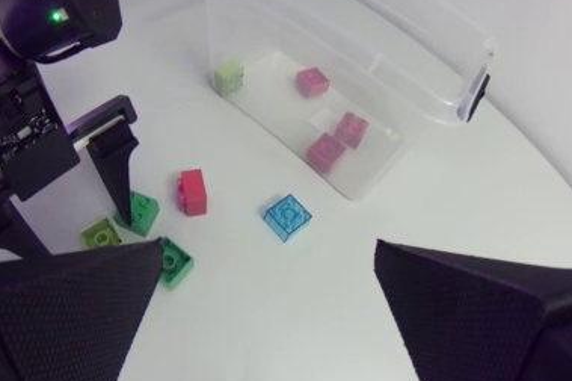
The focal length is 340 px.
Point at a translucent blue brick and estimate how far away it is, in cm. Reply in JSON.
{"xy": [289, 216], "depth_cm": 31.4}
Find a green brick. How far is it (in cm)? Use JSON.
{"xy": [177, 260], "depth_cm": 27.4}
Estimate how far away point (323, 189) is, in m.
0.361
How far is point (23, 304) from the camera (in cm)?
4.1
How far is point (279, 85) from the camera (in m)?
0.326
